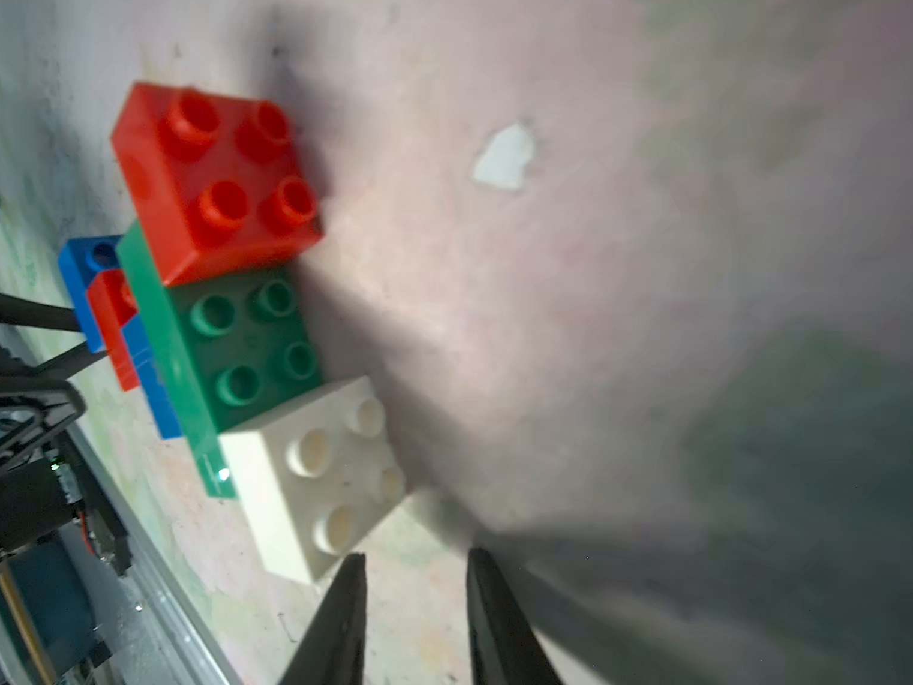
Between the blue brick at (x=87, y=256) and the green brick at (x=235, y=358), which lies closer to the gripper fingers?
Answer: The green brick.
